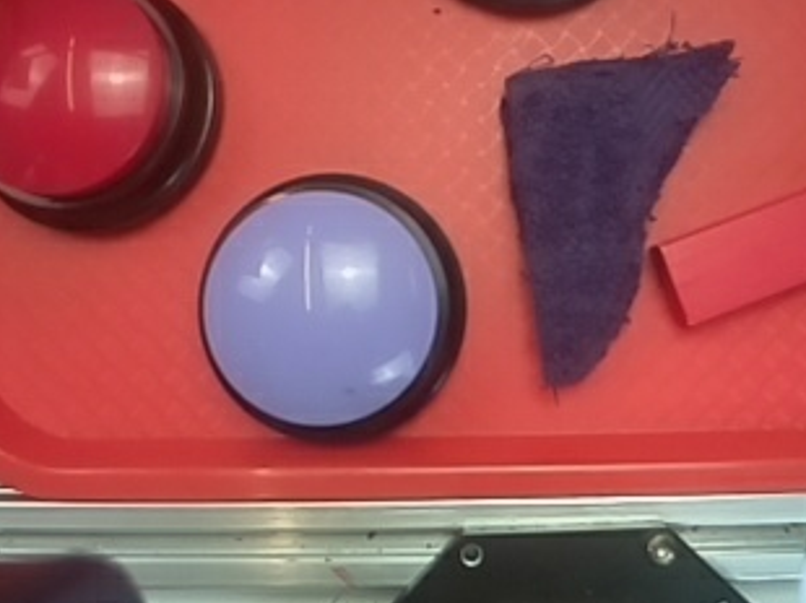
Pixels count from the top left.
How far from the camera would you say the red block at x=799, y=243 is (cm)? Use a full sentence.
The z-distance from the camera to the red block at x=799, y=243 is 28.1 centimeters.
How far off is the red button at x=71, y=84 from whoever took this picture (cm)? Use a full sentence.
The camera sees the red button at x=71, y=84 at a depth of 25.9 centimeters.
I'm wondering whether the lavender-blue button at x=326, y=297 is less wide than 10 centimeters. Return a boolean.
true
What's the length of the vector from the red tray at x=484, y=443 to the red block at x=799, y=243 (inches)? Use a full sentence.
Going straight from the red tray at x=484, y=443 to the red block at x=799, y=243 covers 4.8 inches.
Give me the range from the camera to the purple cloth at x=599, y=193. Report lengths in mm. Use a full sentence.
The z-distance from the camera to the purple cloth at x=599, y=193 is 276 millimeters.
